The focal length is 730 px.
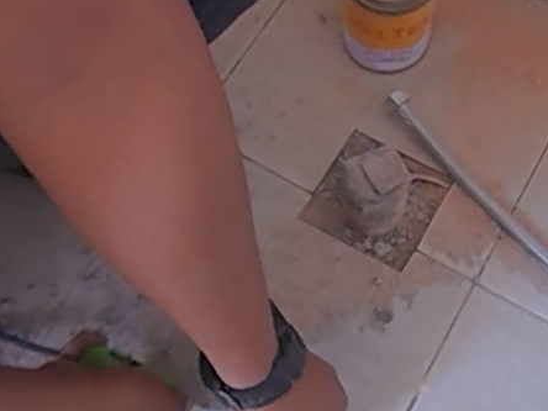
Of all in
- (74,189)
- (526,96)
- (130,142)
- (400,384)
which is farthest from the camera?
(526,96)

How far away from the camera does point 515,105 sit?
0.69 metres

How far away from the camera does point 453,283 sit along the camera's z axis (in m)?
0.63

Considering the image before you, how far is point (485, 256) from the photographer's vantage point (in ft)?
2.09

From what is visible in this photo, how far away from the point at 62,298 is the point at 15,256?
6.1 centimetres

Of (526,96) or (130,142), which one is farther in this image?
(526,96)

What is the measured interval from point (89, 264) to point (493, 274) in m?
0.36

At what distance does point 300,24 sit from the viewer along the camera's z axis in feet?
2.45

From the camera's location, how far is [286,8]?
0.76 meters

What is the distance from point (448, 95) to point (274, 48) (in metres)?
0.18

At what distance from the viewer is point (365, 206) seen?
1.988 feet

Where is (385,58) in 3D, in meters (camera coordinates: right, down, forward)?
(0.108, -0.142, 0.698)

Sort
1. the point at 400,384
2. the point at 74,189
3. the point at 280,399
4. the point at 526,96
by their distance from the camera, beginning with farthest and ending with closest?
the point at 526,96 → the point at 400,384 → the point at 280,399 → the point at 74,189

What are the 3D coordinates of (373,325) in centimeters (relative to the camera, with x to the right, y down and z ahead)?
(8.5, 10.3, 62.2)

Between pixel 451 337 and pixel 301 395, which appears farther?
pixel 451 337

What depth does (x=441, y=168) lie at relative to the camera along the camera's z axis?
664 mm

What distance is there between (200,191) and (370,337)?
342 millimetres

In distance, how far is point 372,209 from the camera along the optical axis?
1.998ft

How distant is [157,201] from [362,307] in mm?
341

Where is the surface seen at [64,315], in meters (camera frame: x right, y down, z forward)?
(-0.178, 0.094, 0.652)

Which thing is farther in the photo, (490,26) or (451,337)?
(490,26)

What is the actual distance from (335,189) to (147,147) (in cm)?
39.0

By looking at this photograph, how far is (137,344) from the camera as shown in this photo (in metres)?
0.63
